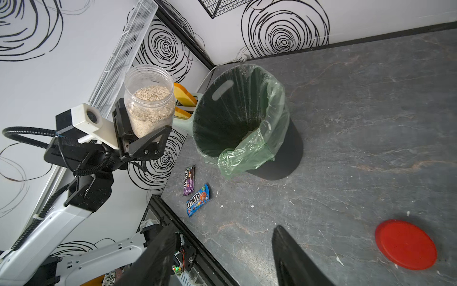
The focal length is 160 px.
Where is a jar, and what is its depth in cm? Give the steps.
Pixel: (150, 114)
Endpoints: (124, 103), (174, 97)
Size in the image = √((174 - 124)² + (103 - 97)²) = 50 px
True size ≈ 7.6 cm
Depth = focal length × true size / size in the image = 160 × 7.6 / 50 = 24.3 cm
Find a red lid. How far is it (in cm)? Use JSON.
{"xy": [403, 242], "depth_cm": 26.8}
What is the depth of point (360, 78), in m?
0.42
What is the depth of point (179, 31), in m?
0.75
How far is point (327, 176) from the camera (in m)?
0.39
